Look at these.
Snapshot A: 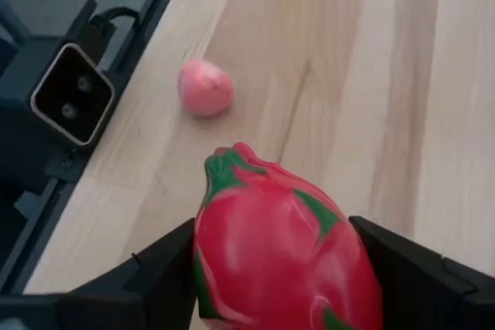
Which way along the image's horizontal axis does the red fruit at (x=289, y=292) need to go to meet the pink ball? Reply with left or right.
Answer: Left.
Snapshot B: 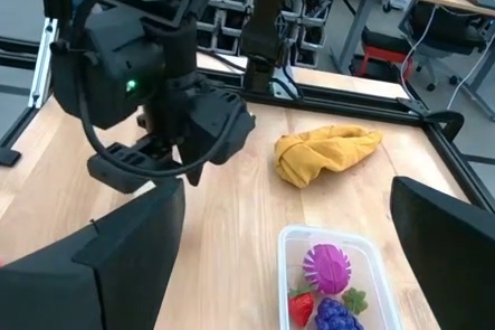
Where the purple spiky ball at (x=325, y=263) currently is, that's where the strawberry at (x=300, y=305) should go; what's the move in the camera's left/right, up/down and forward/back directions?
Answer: 3.1 centimetres right / 3.3 centimetres up / 3.0 centimetres forward.
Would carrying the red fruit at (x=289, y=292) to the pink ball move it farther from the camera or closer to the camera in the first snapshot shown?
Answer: Farther.
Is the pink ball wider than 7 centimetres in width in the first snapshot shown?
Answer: No.
